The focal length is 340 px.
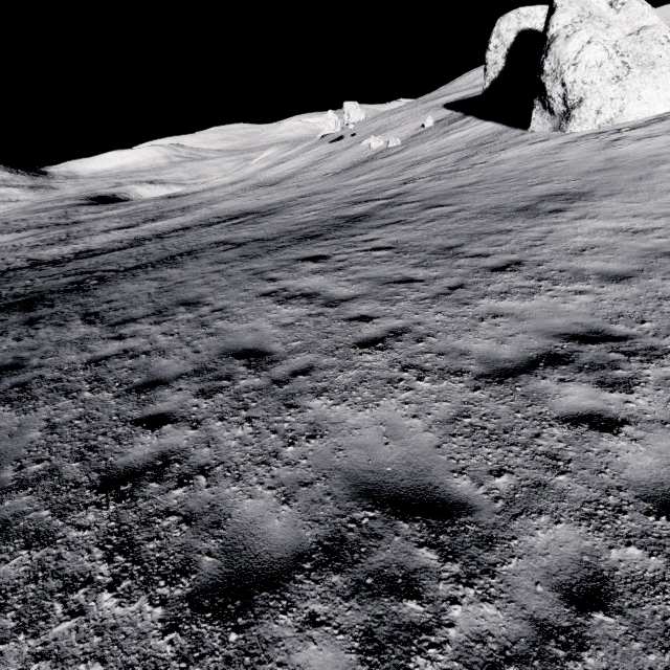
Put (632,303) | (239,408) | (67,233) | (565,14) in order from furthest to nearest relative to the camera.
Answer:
1. (67,233)
2. (565,14)
3. (632,303)
4. (239,408)

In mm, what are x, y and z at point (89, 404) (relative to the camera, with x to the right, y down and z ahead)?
(-4162, 1180, 5680)

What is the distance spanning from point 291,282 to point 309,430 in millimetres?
5968

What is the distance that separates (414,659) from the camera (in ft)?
7.68

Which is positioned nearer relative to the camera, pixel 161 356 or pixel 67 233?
pixel 161 356

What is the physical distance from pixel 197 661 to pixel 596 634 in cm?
286

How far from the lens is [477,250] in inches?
360

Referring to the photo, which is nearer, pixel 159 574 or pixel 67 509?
pixel 159 574

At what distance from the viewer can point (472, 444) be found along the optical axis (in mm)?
3861

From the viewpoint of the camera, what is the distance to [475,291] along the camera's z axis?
281 inches

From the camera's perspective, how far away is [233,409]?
495cm

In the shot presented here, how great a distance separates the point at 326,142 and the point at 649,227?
6895 centimetres

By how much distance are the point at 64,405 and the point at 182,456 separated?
3.11 meters

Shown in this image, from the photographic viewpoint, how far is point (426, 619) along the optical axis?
2.53m

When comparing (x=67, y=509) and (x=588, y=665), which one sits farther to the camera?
(x=67, y=509)

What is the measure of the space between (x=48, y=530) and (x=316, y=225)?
1446cm

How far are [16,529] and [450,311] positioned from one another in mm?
6965

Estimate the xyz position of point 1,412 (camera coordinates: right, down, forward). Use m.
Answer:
(-5.81, 1.36, 5.84)

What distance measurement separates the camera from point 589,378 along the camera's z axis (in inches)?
178

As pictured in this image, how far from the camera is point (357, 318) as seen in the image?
22.8ft

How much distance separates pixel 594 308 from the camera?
596 centimetres

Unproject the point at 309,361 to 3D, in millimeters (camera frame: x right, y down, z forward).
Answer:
(-443, 461, 5789)

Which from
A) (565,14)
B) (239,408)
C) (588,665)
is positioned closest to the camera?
(588,665)
